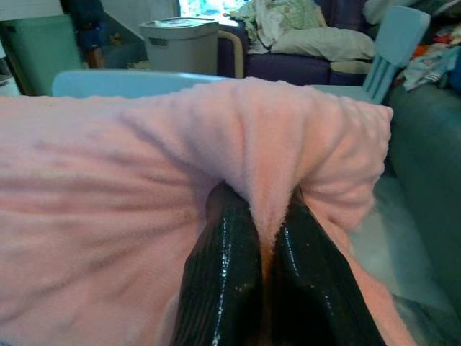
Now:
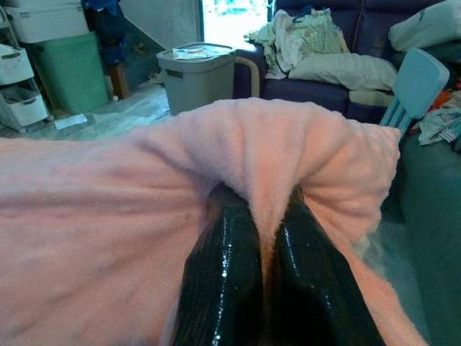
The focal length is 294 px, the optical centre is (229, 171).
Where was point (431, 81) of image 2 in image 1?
[412, 28]
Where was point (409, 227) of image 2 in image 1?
[401, 170]
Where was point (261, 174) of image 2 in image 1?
moved
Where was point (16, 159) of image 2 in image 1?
out of view
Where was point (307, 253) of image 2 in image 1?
on the gripper
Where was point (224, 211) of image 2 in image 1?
on the gripper
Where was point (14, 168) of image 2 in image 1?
out of view
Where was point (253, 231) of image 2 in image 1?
on the gripper
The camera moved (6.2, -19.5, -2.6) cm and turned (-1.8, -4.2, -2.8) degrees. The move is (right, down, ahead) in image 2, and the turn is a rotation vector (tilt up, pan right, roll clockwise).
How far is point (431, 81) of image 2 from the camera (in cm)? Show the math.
Same point in image 1: (412, 28)
Lens distortion: small
Corrected for the turn = (412, 28) rotated by (1.8, 4.2, 2.8) degrees = (454, 19)
Shift in y = 19 - 81 = -62 px
Pixels from centre = 19 - 171 = -152 px
Depth = (focal length × move down - pixels from centre × move ahead) / shift = (294 × (-19.5) - (-152) × (-2.6)) / (-62) = (-5733 - 395.2) / (-62) = -6128.2 / (-62) = 98.8 cm
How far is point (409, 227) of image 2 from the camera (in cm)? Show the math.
Same point in image 1: (401, 170)
Lens distortion: small
Corrected for the turn = (401, 170) rotated by (1.8, 4.2, 2.8) degrees = (431, 170)
Shift in y = 170 - 227 = -57 px
Pixels from centre = 170 - 171 = -1 px
Depth = (focal length × move down - pixels from centre × move ahead) / shift = (294 × (-19.5) - (-1) × (-2.6)) / (-57) = (-5733 - 2.6) / (-57) = -5735.6 / (-57) = 100.6 cm
